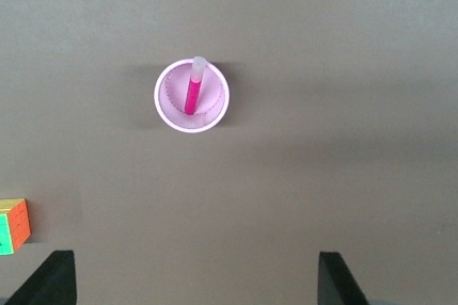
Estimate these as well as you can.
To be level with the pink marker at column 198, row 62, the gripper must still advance 33 centimeters.
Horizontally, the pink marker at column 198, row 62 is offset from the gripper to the left.
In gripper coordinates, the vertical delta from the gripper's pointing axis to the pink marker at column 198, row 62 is 10 centimeters up.
